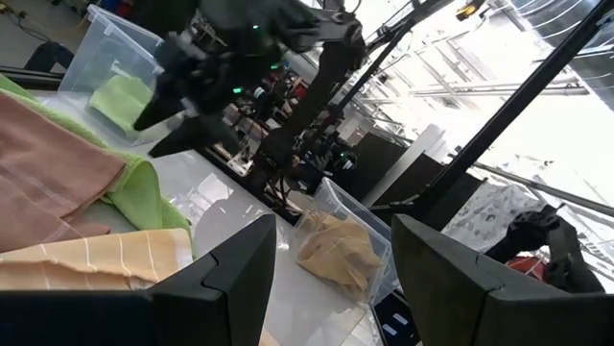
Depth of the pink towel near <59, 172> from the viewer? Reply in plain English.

Approximately 0.328m.

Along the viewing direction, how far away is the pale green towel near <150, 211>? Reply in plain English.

The camera is 0.392m from the pale green towel near <150, 211>.

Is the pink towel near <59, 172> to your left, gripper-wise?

yes

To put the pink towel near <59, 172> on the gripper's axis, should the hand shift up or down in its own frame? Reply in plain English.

For pointing at the pink towel near <59, 172>, the required vertical shift in the end effector's frame is down.

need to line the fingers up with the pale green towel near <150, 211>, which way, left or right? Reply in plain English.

Left, that's it.

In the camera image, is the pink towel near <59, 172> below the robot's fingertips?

No.

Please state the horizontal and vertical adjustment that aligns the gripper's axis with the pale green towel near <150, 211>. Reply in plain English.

The sideways and vertical offset from the gripper's axis to the pale green towel near <150, 211> is 0.212m to the left and 0.122m down.

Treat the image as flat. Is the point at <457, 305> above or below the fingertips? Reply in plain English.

The point at <457, 305> appears below the fingertips in the image.

